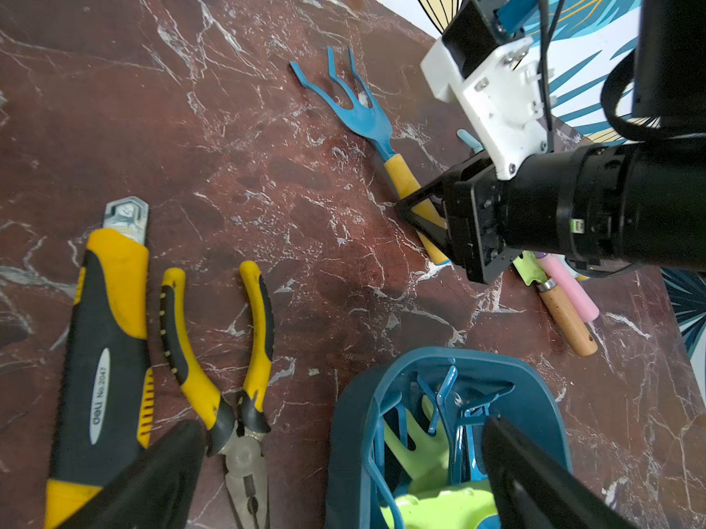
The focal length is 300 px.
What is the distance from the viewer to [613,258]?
15.6cm

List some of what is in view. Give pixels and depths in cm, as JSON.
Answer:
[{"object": "wooden handle", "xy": [565, 316], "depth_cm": 34.4}, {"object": "rake", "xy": [359, 114], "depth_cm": 28.6}, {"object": "utility knife", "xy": [111, 343], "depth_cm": 13.8}]

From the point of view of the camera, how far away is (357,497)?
0.431ft

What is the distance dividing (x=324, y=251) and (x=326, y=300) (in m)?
0.036

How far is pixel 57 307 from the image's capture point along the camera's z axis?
146 mm

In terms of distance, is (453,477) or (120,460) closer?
(120,460)

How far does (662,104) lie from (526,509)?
151 millimetres

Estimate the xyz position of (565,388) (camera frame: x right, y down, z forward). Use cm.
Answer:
(23.5, 12.9, 33.9)

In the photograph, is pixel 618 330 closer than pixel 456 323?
No

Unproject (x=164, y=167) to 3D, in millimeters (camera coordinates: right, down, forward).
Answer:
(-124, -60, 190)

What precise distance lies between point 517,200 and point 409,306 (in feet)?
0.383

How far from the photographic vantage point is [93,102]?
179 millimetres

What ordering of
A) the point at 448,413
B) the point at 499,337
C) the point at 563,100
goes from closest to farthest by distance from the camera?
the point at 448,413 → the point at 499,337 → the point at 563,100

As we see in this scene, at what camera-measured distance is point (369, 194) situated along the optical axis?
0.892 ft

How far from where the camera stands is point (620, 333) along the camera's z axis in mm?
436

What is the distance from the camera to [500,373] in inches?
8.42

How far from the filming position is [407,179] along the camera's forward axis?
0.271 metres

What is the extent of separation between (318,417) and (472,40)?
233 millimetres
